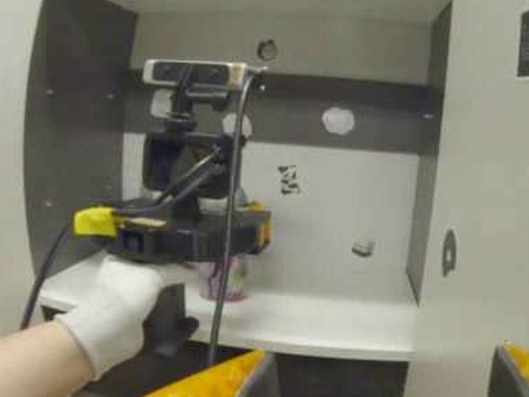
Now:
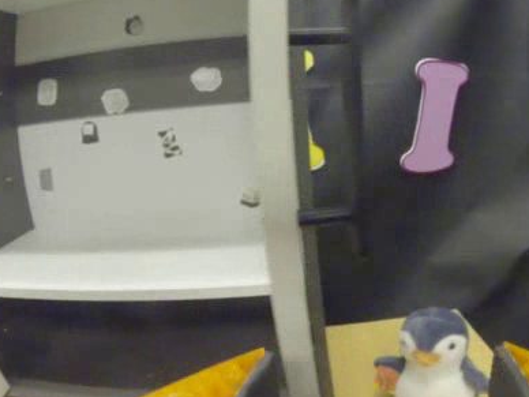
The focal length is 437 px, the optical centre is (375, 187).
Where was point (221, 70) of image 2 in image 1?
[354, 113]
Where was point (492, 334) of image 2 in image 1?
out of view
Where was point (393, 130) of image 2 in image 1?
hidden
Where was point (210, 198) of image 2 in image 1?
[321, 244]
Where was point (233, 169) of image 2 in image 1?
[353, 217]
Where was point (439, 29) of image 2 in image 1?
out of view
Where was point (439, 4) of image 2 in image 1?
out of view
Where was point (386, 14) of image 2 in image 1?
hidden
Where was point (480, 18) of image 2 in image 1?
out of view
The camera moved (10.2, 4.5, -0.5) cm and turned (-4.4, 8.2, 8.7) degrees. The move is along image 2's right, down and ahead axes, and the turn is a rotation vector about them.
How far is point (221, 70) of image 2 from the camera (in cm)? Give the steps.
Match in image 1: (354, 113)
Lens distortion: too large to triangulate
Depth by eye ≈ 63.7 cm
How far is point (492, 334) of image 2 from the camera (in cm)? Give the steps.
Match in image 1: out of view, so can't triangulate
Depth by eye ≈ 117.9 cm
